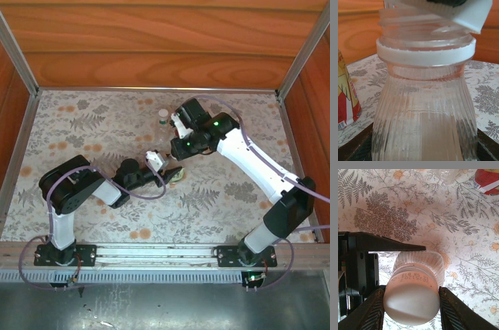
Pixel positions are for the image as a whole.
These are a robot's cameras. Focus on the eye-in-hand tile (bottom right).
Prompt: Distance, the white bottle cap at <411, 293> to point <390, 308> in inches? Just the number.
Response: 0.8

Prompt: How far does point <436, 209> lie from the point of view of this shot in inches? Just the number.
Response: 11.2

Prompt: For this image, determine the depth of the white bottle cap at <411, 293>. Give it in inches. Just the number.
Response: 3.5

